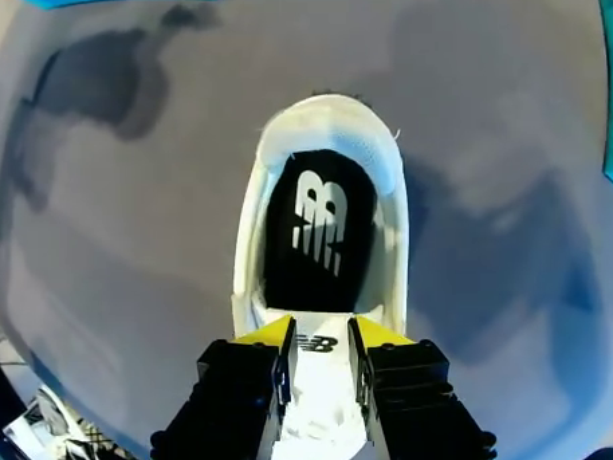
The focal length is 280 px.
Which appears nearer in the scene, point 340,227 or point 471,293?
point 340,227

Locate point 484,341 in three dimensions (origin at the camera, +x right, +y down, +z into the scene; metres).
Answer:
(0.160, 0.105, 0.206)

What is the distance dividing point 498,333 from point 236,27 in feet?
1.140

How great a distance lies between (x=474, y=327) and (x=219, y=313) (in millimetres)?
218

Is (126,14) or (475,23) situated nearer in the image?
(475,23)

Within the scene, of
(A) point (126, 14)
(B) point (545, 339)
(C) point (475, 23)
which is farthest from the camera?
(B) point (545, 339)

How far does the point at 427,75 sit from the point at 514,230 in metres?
0.143

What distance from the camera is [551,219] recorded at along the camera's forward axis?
0.593ft

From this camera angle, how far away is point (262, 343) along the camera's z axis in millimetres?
92

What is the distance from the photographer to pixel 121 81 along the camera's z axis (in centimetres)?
19.2

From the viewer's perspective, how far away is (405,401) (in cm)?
6.4

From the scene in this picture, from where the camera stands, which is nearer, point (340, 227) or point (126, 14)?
point (340, 227)

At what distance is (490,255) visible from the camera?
0.630 feet

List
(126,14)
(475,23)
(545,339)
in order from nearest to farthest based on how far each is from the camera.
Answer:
(475,23), (126,14), (545,339)

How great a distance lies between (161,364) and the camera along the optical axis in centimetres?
24.0

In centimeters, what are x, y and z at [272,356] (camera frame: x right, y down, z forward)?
(-1.1, 4.1, 8.5)

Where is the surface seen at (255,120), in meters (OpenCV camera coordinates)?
(-0.038, -0.078, 0.190)

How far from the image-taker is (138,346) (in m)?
0.239

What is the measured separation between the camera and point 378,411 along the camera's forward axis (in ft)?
0.204

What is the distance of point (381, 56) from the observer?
17.4cm

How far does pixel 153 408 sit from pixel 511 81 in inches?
19.90

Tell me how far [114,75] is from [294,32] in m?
0.175

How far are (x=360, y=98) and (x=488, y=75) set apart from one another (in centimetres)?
11.3
